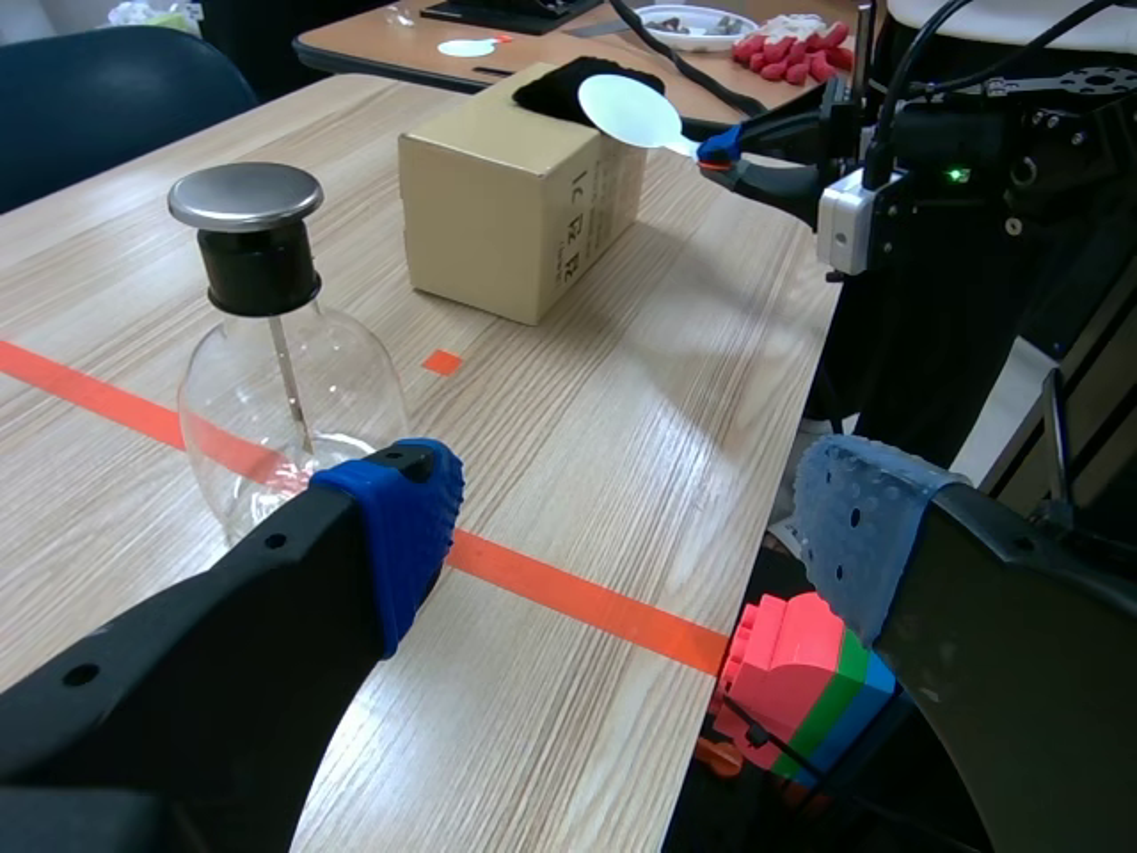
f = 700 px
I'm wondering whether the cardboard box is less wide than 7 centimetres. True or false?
false
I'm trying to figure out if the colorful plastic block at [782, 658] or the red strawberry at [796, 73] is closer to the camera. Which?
colorful plastic block
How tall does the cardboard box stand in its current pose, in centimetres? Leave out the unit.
10.3
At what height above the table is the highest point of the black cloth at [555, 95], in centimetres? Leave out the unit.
11.5
